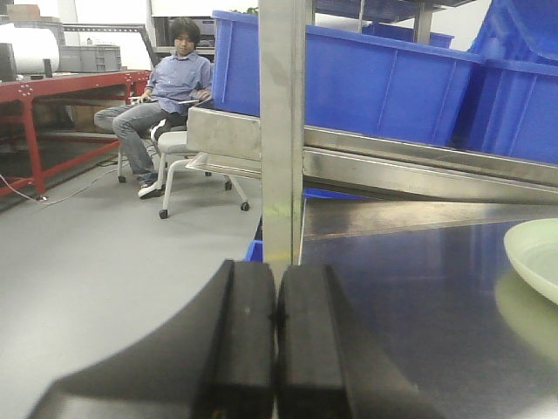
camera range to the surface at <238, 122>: 737 millimetres
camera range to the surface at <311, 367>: 74 millimetres
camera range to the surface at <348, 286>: 408 millimetres
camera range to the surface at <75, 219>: 2389 millimetres
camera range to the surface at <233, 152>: 757 millimetres
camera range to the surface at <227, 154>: 760 millimetres
